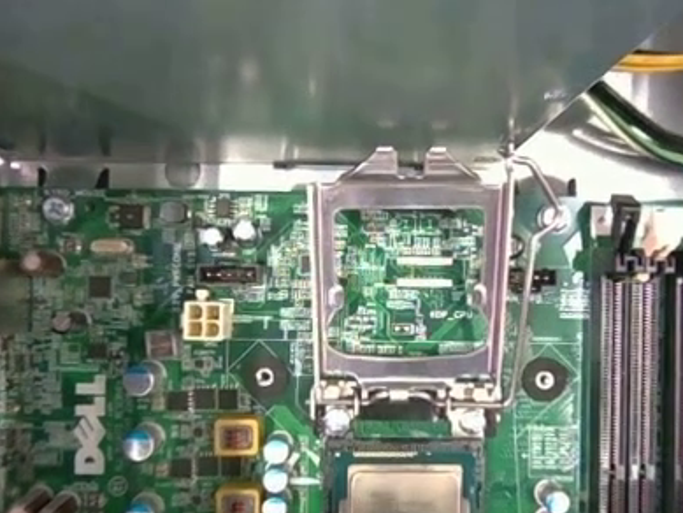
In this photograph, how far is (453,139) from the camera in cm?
15.9

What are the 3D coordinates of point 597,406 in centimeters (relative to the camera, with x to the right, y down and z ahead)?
(6.9, 4.0, 18.2)

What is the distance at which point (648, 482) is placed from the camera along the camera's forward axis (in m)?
0.18

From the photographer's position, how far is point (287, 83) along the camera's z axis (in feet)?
0.39

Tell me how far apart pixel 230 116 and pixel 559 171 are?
0.331 feet

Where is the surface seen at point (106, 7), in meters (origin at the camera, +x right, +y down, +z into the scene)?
(-0.029, -0.031, 0.088)

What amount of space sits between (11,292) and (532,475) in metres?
0.14

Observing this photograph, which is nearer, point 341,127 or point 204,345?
point 341,127

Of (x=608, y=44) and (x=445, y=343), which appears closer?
(x=608, y=44)

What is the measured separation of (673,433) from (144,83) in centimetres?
15.5

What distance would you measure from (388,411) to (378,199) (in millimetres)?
57

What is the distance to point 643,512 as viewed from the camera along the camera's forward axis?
17.8 cm

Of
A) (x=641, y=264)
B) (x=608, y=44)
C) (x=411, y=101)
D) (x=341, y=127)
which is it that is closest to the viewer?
(x=608, y=44)

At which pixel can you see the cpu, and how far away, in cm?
[376, 496], 17.9 cm

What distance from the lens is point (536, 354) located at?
0.19 metres

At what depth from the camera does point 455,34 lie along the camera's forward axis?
94 millimetres

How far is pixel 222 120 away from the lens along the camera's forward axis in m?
0.15

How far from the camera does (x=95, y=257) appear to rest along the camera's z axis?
0.19m
